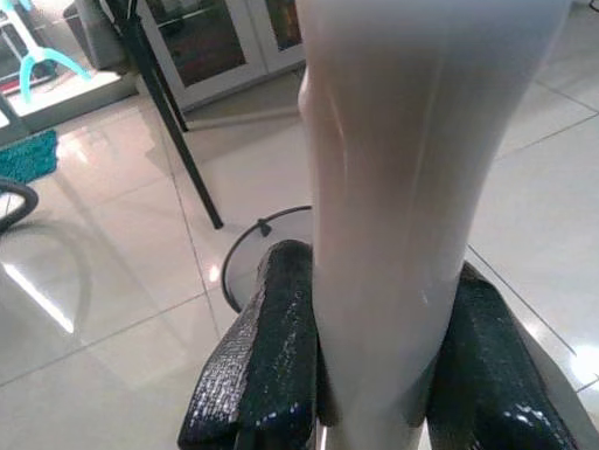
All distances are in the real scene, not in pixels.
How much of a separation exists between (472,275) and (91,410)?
0.941 meters

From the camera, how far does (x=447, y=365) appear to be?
0.220ft

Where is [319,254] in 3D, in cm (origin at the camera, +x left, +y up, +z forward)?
(-0.3, -0.4, 6.0)

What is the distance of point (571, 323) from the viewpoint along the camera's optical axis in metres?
0.740

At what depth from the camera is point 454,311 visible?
0.227 ft

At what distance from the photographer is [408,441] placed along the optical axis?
0.081 meters

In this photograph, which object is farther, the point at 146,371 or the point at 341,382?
the point at 146,371

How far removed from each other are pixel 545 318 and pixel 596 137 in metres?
0.500

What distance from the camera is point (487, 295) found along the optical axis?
0.070 meters

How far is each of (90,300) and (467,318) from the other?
1131mm

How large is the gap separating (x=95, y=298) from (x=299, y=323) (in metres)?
1.119

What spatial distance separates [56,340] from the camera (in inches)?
39.99

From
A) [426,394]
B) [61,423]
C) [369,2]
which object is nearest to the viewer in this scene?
[369,2]

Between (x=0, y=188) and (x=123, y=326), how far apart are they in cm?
53.3

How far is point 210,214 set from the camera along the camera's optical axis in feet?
3.648

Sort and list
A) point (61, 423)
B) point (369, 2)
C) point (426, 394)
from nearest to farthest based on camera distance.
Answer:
point (369, 2) → point (426, 394) → point (61, 423)

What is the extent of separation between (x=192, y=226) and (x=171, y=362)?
0.376 m

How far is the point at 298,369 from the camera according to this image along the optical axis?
0.187ft

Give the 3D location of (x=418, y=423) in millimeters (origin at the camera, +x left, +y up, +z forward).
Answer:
(-20, -34, 79)

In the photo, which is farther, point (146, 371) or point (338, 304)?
point (146, 371)

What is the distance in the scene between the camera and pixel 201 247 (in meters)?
1.102

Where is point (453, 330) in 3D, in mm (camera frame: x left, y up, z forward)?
(-22, -15, 67)

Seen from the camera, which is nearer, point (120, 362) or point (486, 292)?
point (486, 292)
